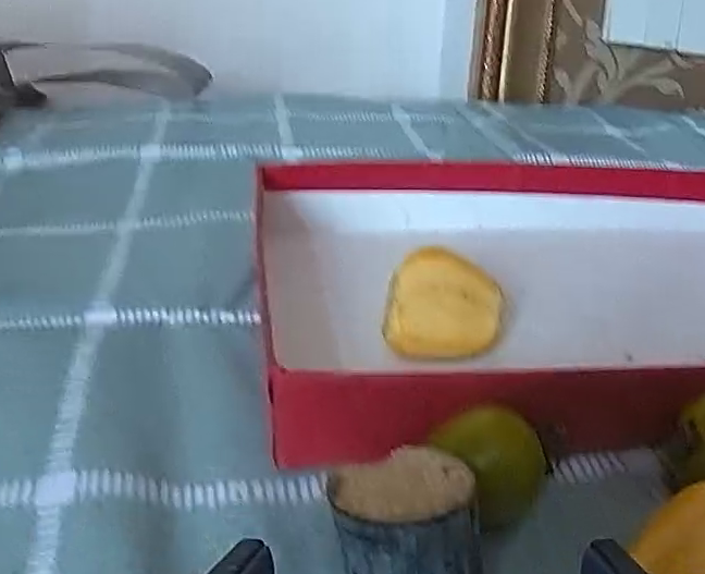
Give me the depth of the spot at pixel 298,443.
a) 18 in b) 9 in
b

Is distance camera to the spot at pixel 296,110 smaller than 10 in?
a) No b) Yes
a

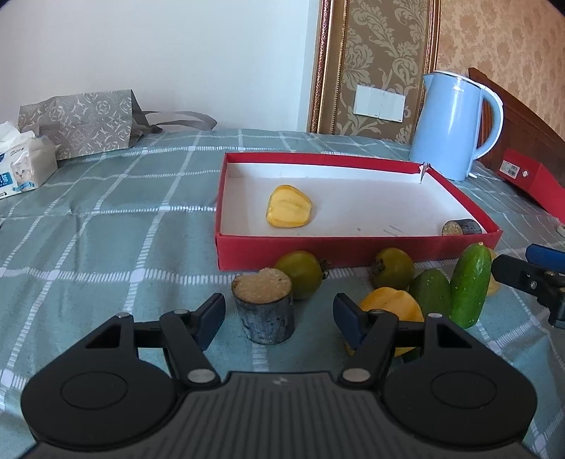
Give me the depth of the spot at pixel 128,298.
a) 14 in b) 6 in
b

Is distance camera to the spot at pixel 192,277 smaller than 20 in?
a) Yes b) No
a

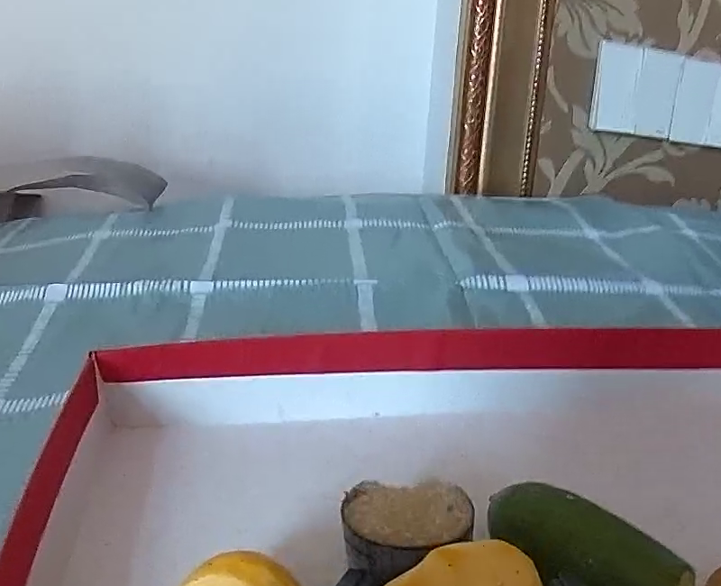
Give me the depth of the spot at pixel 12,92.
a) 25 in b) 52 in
a

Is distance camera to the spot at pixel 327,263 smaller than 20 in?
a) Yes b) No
a

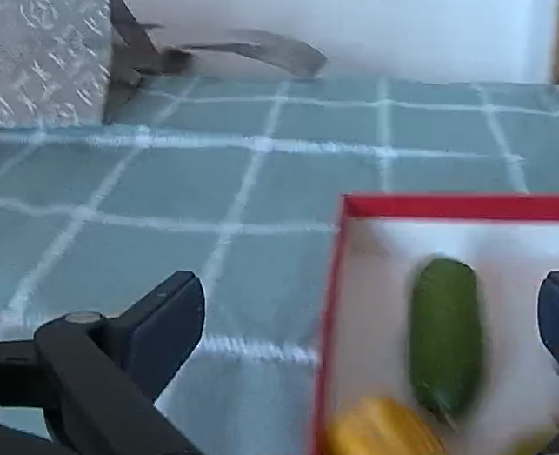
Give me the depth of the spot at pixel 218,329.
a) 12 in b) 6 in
a

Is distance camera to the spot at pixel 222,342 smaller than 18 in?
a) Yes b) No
a

